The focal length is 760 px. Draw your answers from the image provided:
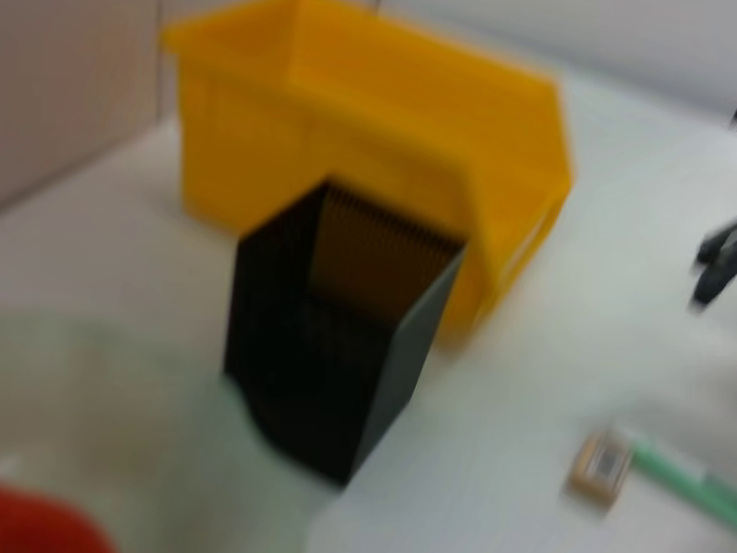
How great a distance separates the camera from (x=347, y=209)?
1.143ft

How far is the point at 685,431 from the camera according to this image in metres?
0.418

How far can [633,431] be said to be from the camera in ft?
1.338

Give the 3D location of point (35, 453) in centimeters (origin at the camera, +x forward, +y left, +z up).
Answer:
(32.1, 14.1, -7.5)

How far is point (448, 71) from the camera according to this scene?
19.05 inches

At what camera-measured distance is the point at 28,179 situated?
0.465m

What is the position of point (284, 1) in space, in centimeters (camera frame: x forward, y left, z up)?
(49.3, 5.5, 17.8)

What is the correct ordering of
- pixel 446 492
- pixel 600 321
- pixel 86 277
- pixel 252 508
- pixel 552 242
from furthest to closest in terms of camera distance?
pixel 552 242 → pixel 600 321 → pixel 86 277 → pixel 446 492 → pixel 252 508

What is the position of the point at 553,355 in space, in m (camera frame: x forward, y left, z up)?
(0.447, -0.108, -0.046)

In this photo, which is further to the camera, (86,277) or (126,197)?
(126,197)

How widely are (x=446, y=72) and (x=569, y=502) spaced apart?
0.269 meters

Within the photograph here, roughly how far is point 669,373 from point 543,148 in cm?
15.5

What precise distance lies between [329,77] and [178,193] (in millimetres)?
131

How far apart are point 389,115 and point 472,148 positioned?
0.205 feet

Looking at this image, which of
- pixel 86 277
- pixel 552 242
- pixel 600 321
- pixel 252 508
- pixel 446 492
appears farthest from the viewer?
pixel 552 242

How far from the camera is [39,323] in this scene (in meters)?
0.319

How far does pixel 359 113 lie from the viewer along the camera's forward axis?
381mm

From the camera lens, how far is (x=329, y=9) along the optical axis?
50.3 cm

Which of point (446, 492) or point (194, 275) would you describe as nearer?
point (446, 492)

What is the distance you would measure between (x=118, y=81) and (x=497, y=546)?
1.224 ft

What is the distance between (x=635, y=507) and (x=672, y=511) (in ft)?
0.063

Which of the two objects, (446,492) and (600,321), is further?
(600,321)

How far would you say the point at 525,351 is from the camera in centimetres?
44.6
